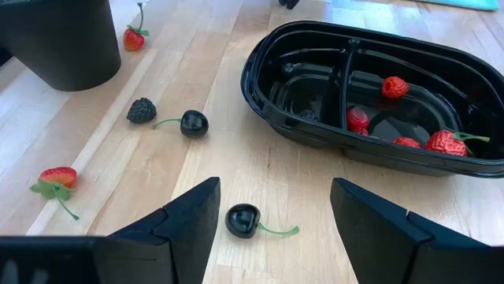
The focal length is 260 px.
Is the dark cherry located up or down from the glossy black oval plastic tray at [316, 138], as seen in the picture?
down
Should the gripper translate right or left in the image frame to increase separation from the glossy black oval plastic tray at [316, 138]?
left
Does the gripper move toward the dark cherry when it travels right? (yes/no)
no
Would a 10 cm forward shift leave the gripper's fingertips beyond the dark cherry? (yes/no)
yes
